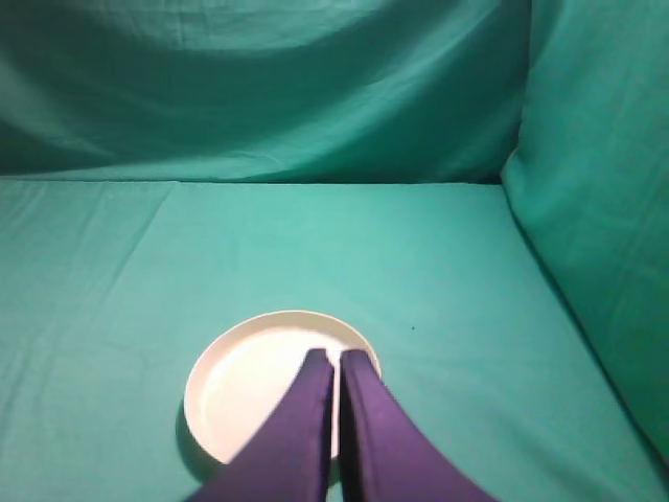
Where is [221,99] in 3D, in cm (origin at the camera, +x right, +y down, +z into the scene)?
(-17.3, -19.8, 76.9)

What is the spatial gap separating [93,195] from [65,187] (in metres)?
0.06

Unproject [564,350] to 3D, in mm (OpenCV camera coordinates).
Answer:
(235, 122, 532)

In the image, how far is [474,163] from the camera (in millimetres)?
802

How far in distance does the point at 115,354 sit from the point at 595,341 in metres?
0.50

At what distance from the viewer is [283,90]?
2.478 feet

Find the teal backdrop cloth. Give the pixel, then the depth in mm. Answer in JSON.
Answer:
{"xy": [596, 209], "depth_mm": 523}

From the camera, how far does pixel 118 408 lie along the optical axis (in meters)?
0.49

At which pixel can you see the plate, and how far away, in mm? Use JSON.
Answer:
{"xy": [246, 387], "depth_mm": 505}

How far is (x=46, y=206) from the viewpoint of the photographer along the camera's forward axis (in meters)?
0.80

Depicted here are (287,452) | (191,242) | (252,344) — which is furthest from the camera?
(191,242)

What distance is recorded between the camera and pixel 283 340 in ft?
1.81

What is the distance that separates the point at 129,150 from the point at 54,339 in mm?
361

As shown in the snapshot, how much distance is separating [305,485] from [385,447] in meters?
0.01

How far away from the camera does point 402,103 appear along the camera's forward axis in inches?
29.55

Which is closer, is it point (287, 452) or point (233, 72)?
point (287, 452)

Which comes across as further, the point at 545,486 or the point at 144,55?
the point at 144,55

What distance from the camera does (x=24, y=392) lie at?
1.672 ft

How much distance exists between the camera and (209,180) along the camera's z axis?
0.84m
